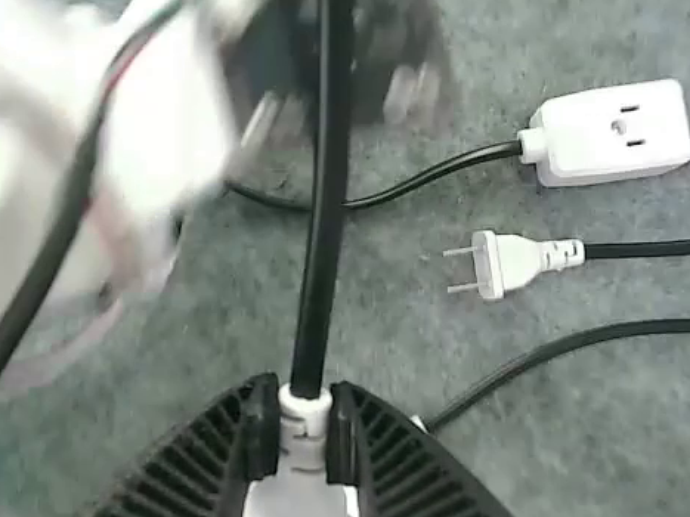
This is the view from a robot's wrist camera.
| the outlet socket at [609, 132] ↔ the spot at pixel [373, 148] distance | 0.082 metres |
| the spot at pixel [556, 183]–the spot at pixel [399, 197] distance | 0.056 metres |
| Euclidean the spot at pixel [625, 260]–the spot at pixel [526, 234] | 0.038 metres |
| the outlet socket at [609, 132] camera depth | 0.230 metres |
